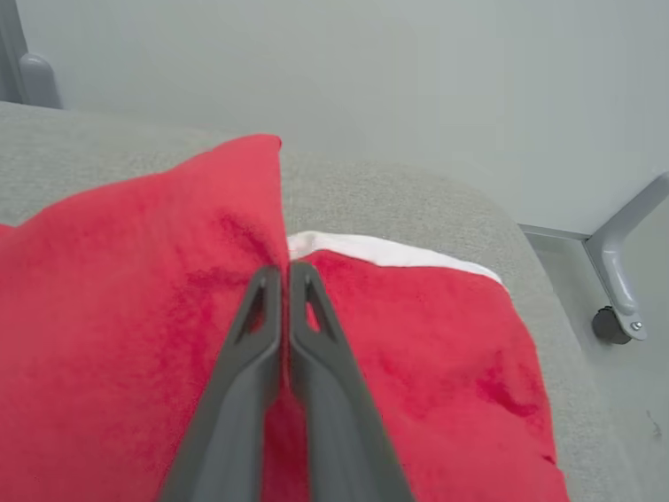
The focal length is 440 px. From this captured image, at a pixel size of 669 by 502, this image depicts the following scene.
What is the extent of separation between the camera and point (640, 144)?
2.370ft

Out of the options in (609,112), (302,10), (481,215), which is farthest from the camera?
(609,112)

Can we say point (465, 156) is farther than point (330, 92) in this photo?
Yes

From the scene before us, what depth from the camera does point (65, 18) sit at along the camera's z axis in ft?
1.527

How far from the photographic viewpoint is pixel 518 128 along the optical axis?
0.674 metres

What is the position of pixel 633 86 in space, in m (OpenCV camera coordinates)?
(0.402, -0.223, 0.638)

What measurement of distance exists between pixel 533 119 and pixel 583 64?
0.090 m

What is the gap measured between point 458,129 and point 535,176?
18.3 cm

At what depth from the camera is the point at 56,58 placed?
0.500 m

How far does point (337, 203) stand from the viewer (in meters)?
0.312

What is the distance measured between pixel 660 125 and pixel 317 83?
0.513 metres

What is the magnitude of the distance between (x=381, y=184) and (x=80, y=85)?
450mm

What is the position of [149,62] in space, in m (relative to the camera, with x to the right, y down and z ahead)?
(-0.234, -0.240, 0.521)

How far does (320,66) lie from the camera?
1.832 ft

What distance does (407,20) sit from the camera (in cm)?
52.6

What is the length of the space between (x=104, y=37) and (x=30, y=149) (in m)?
0.319

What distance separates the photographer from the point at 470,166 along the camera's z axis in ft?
2.372

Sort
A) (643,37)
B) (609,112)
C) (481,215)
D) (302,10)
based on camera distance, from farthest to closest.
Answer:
(609,112)
(643,37)
(302,10)
(481,215)

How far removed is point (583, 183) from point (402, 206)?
1.893ft

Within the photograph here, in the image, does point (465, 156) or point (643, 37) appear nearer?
point (643, 37)

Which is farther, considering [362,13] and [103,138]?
[362,13]

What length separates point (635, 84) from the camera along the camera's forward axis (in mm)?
636

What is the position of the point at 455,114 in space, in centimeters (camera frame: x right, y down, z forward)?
(16.9, -19.2, 64.2)
